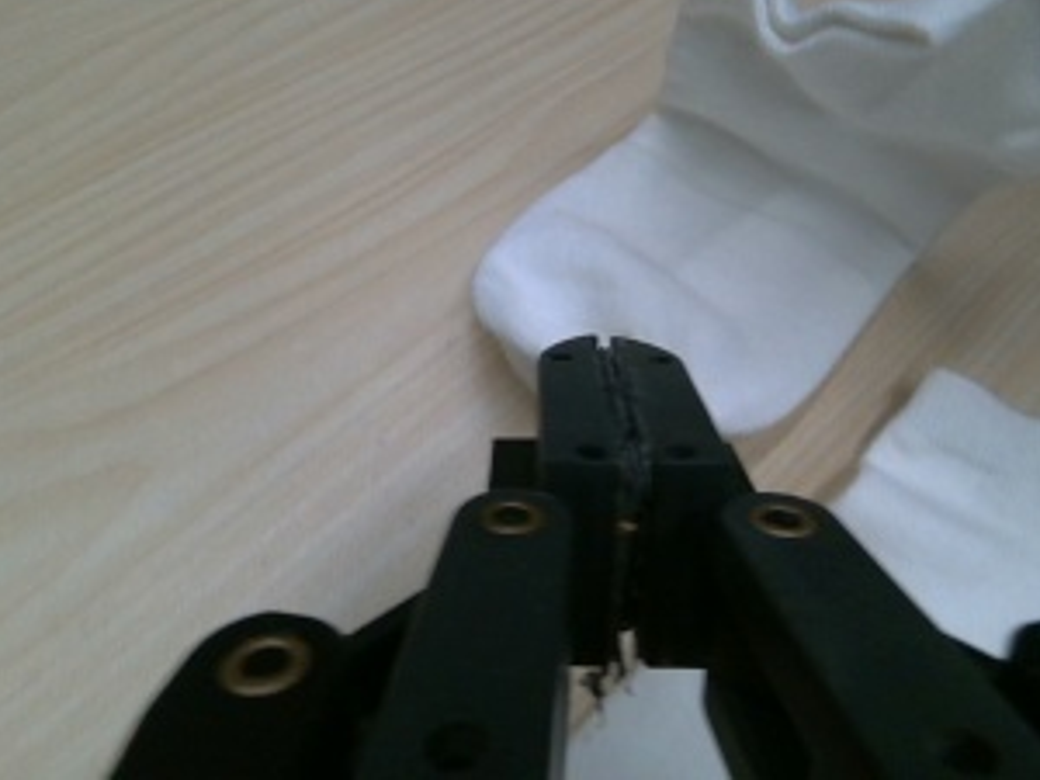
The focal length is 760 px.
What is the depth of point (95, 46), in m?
0.223
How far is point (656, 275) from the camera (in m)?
0.164
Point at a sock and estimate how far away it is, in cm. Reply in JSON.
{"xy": [726, 240], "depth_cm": 17.8}
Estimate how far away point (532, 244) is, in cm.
17.4
